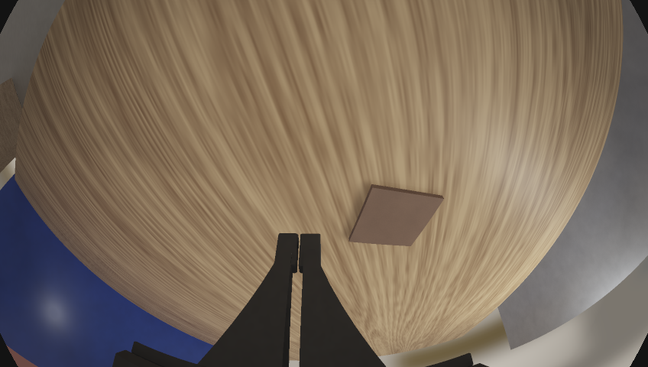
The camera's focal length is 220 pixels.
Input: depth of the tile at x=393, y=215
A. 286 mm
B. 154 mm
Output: B
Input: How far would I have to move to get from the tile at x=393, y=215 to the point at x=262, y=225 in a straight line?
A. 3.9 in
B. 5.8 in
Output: A
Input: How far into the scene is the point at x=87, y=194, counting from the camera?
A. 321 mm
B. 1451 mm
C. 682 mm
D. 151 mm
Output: D
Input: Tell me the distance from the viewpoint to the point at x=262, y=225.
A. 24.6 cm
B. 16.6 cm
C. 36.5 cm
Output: B
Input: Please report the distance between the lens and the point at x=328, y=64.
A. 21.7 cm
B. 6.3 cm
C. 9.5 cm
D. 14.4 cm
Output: C
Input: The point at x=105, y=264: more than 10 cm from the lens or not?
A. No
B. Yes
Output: B
